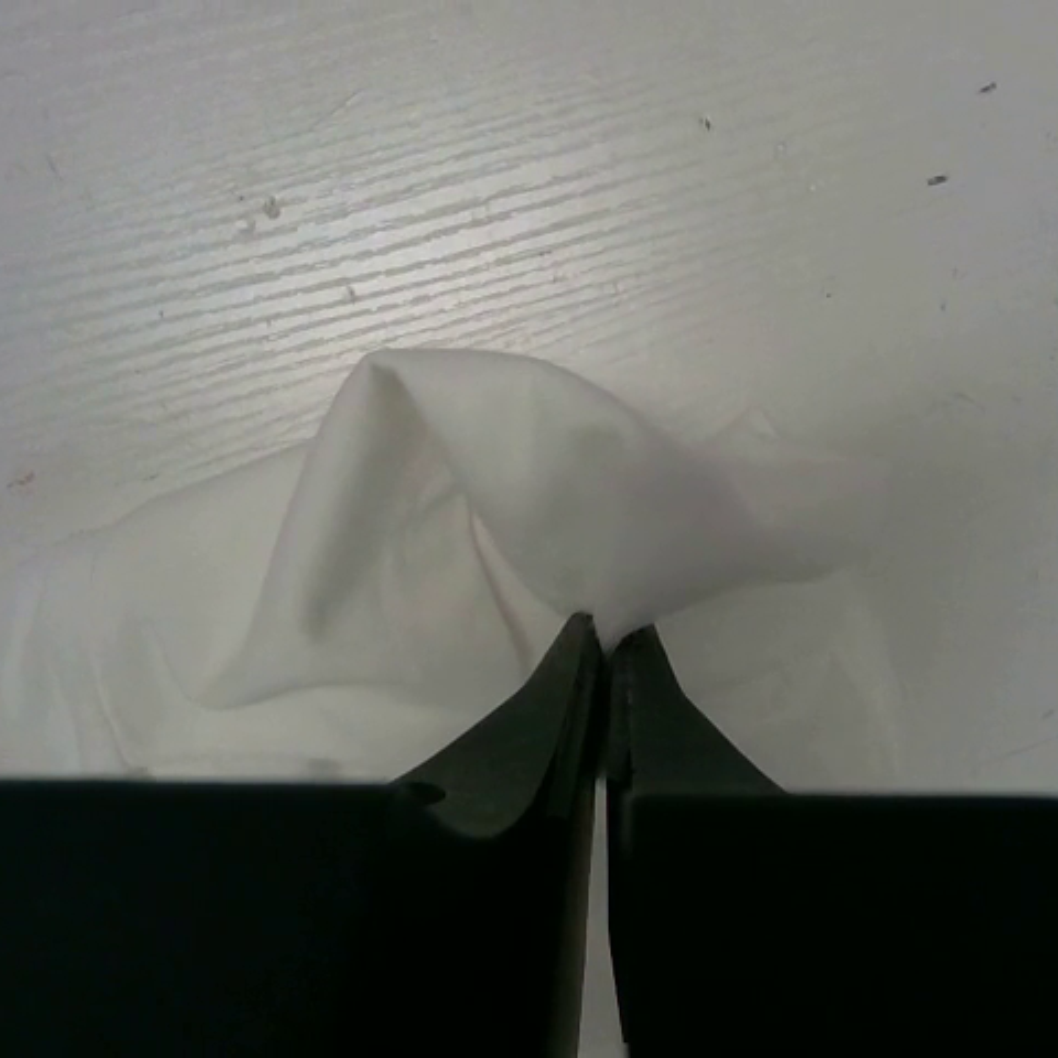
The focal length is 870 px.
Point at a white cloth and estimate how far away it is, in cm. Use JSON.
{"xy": [314, 611], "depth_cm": 17.4}
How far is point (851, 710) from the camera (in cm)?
20.0
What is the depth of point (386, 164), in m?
0.174
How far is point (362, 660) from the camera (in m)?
0.178
